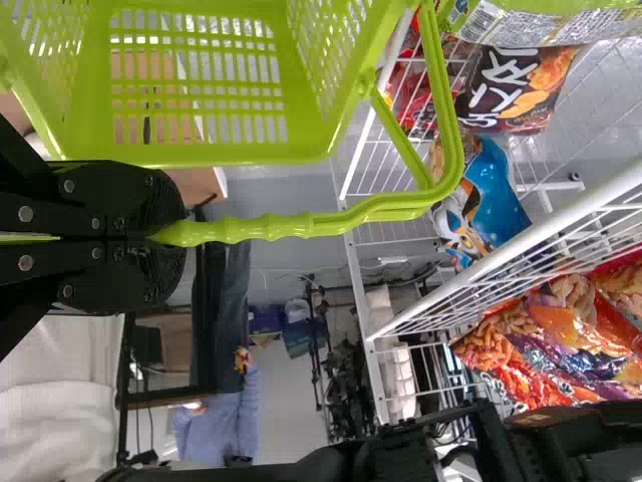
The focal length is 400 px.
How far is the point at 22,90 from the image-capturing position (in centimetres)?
23.0

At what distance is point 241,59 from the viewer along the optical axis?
1.254ft

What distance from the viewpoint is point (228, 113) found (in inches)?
14.17

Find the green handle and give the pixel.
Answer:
[449, 126]

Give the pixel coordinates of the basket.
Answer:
(242, 153)

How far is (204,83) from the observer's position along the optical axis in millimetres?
362

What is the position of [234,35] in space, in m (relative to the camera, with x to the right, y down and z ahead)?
(-0.086, -0.202, 0.392)

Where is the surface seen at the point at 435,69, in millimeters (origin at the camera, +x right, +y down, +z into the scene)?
(72, -104, 244)

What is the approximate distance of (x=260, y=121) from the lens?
362 mm

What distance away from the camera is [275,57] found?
1.271ft

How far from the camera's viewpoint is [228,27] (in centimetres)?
39.4

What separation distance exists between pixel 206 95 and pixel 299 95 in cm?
8.5

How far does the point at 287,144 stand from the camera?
0.354 metres
